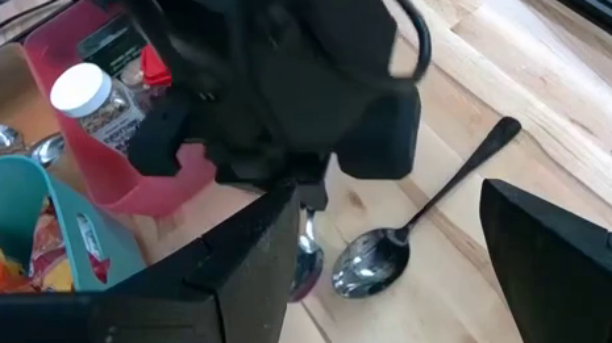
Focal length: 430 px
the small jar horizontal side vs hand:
Left.
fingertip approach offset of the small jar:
22.7 cm.
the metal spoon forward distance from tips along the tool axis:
18.7 cm.
